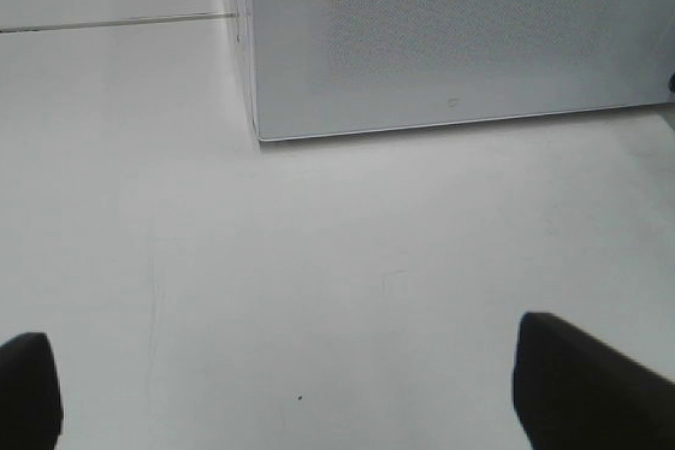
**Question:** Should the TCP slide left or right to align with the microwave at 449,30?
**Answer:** right

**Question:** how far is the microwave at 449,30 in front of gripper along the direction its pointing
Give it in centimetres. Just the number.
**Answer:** 39

